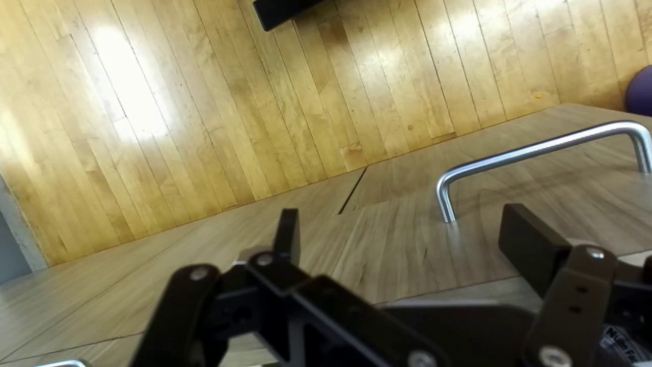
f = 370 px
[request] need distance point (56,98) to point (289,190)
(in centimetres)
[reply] Approx. 84.8 cm
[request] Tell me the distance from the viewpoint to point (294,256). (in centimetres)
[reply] Approx. 13.5 cm
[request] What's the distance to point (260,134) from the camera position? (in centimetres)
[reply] Approx. 104.4 cm
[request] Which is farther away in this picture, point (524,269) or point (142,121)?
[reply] Point (142,121)
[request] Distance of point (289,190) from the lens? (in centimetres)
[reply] Approx. 105.4 cm
